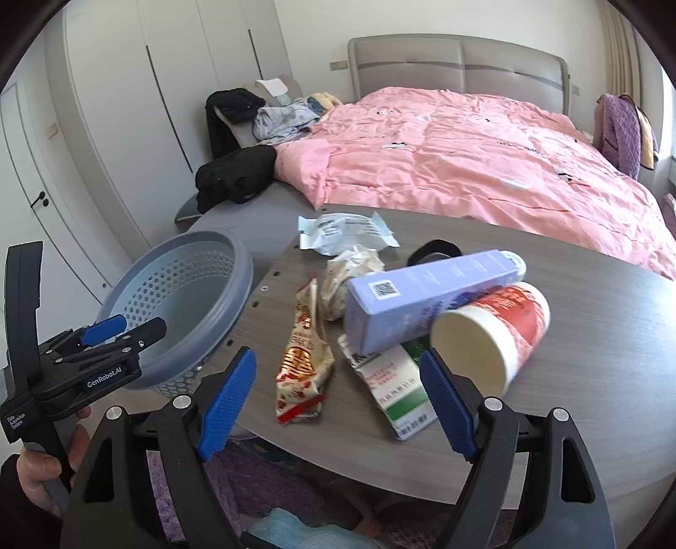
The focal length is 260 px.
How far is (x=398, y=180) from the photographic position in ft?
2.013

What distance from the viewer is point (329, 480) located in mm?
497

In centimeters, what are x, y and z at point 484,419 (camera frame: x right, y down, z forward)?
(4.7, 4.4, 6.6)

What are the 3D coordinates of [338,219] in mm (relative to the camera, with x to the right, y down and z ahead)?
(0, -68, 277)

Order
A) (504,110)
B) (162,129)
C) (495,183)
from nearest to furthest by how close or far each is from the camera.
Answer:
(495,183), (162,129), (504,110)

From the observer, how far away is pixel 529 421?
6.4cm

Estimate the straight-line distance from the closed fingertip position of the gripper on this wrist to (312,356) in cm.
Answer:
8.2

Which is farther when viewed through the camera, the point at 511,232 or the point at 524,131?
the point at 524,131

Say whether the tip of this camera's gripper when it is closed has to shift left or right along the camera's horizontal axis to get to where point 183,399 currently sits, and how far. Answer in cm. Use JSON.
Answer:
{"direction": "left", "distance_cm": 5.4}

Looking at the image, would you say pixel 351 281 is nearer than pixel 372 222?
Yes

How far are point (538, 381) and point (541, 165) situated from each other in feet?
2.523

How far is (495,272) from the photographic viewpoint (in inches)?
7.02

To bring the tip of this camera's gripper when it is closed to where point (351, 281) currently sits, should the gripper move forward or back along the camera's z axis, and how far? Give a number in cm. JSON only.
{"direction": "forward", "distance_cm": 3.2}

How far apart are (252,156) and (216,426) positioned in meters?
0.835

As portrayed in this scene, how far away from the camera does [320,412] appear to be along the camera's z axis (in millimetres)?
181

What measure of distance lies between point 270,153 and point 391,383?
82.2 cm

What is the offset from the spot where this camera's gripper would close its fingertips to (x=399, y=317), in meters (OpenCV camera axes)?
(0.036, -0.015, 0.025)

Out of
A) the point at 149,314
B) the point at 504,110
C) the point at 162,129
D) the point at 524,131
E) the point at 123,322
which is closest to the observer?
the point at 123,322

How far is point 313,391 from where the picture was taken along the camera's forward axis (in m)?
0.162

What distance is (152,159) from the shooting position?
1070mm

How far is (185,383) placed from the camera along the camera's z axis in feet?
0.710

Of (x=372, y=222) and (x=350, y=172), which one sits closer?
(x=372, y=222)

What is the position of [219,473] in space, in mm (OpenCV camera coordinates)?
(-213, 340, 334)

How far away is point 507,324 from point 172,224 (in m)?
1.683

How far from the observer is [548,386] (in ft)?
0.489

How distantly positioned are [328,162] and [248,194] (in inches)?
10.51

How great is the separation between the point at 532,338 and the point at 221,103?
1.733 m
